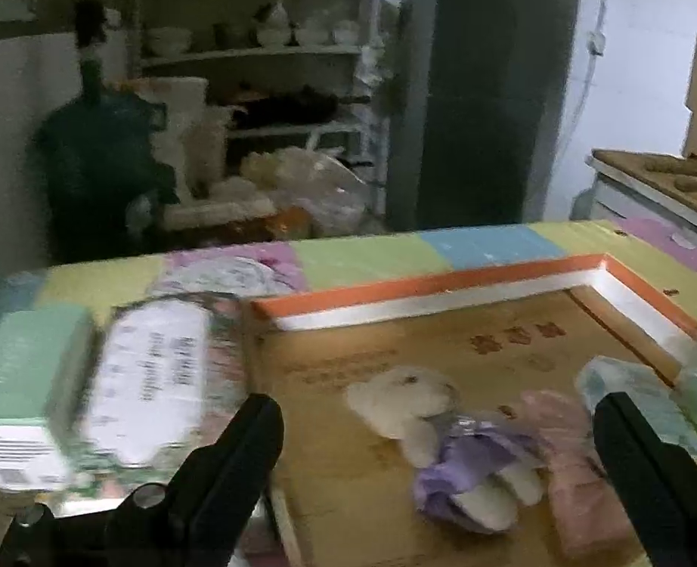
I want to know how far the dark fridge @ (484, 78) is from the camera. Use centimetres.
176.3
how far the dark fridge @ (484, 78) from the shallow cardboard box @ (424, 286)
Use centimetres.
175.5
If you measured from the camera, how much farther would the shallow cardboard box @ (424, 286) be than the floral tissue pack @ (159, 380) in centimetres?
12.9
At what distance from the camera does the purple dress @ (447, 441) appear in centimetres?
19.6
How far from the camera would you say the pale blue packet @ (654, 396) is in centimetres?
20.4
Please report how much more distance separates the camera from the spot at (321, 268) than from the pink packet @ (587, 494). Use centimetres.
22.9
